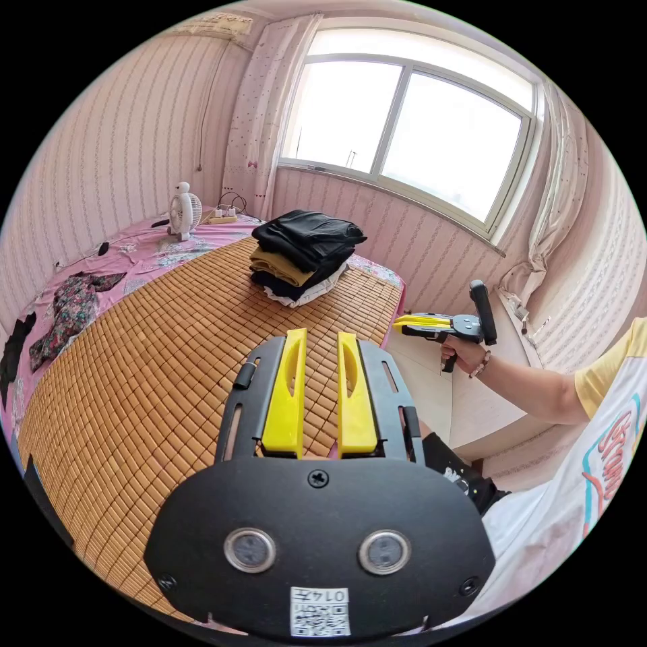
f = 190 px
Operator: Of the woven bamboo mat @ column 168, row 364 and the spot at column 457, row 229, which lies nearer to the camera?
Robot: That's the woven bamboo mat @ column 168, row 364.
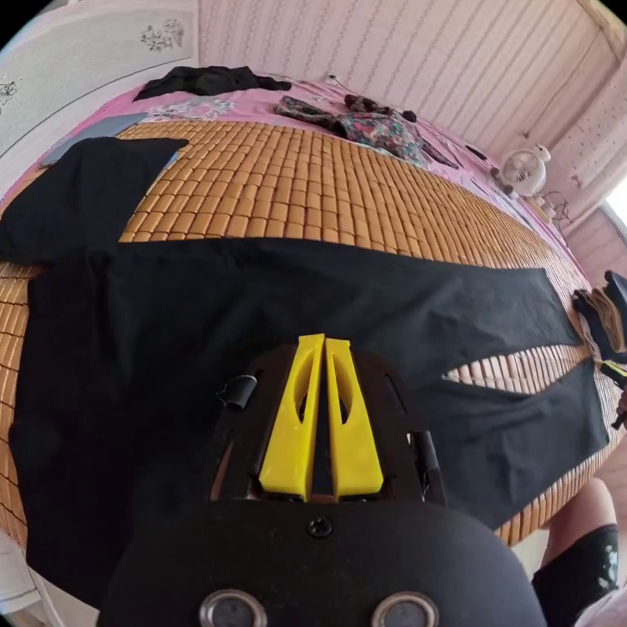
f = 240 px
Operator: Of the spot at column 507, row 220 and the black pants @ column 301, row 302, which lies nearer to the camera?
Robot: That's the black pants @ column 301, row 302.
